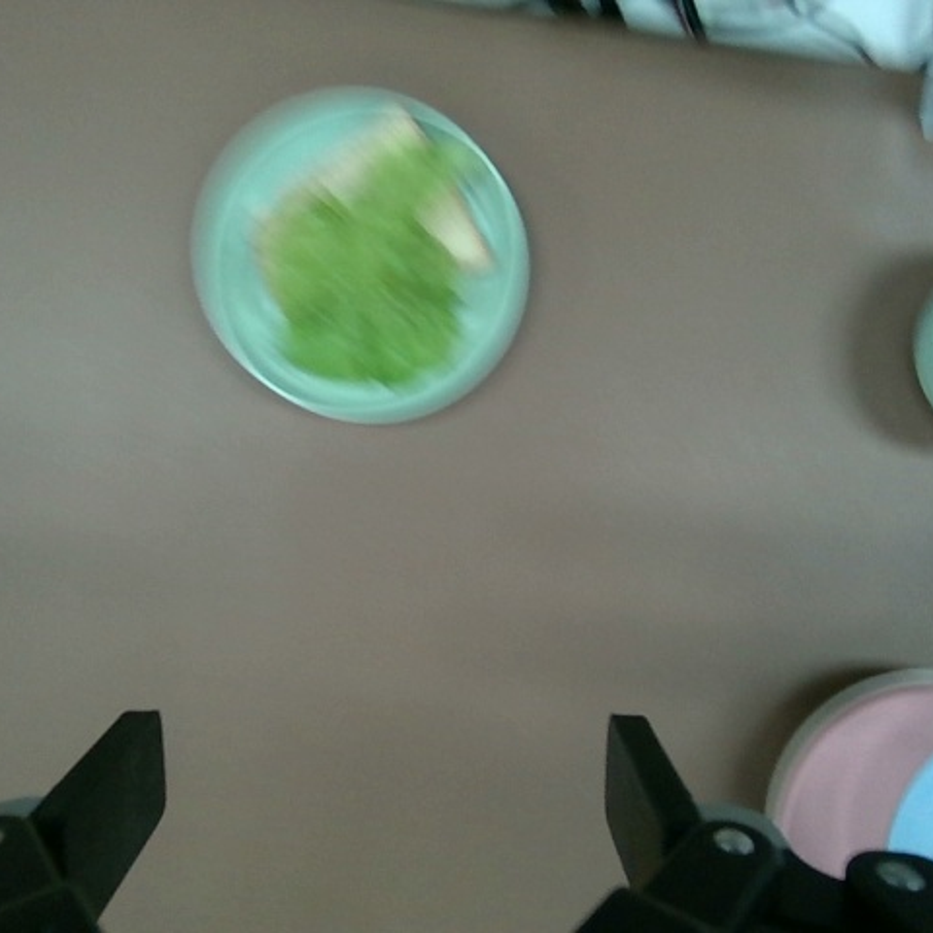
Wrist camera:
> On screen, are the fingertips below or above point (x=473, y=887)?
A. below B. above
B
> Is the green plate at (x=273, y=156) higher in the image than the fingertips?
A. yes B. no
A
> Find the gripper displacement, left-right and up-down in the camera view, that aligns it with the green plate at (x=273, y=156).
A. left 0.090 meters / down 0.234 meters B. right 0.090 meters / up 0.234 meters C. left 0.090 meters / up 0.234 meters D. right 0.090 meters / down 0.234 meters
C
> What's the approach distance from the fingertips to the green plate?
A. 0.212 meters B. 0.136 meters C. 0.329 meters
C
